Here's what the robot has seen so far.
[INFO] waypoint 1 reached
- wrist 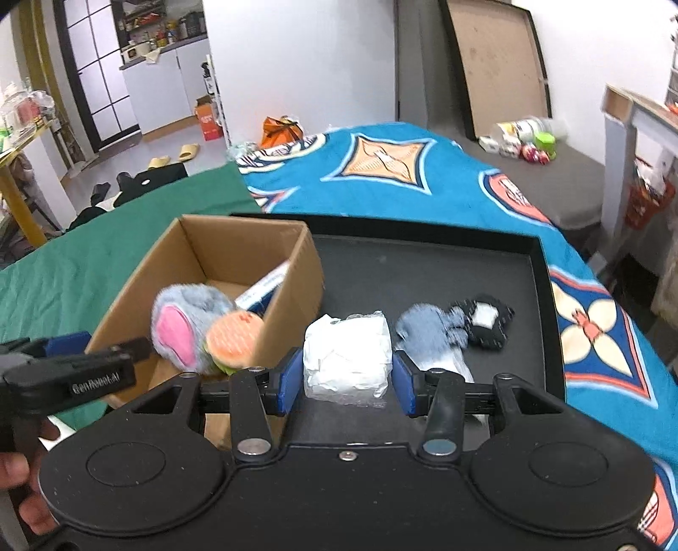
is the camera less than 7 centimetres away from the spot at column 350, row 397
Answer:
nope
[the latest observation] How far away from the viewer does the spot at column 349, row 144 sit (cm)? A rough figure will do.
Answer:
around 58 centimetres
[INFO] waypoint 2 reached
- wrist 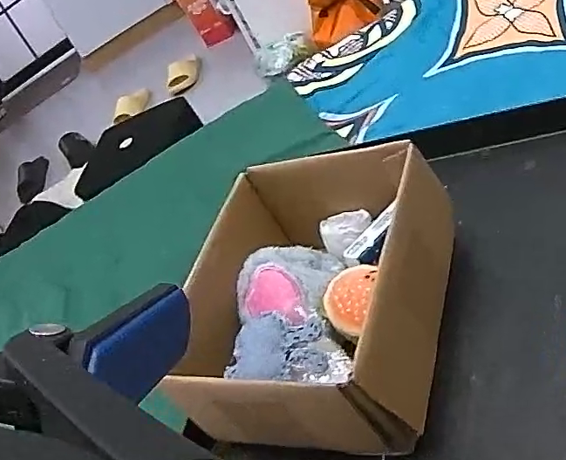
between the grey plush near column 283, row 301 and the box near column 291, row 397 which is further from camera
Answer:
the grey plush
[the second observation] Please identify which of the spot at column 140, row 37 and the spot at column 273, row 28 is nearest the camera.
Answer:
the spot at column 273, row 28
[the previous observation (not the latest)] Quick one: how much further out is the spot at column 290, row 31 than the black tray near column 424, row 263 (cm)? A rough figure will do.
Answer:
around 76 centimetres
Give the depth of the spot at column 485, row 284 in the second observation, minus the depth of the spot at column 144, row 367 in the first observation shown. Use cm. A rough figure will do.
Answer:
19 centimetres
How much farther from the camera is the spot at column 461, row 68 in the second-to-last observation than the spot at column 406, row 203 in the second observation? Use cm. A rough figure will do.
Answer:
18 centimetres
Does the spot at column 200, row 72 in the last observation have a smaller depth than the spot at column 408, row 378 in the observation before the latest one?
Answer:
nope
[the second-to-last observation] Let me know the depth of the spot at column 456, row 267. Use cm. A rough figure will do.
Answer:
around 34 centimetres
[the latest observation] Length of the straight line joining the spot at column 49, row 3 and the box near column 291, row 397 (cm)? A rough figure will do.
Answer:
around 276 centimetres
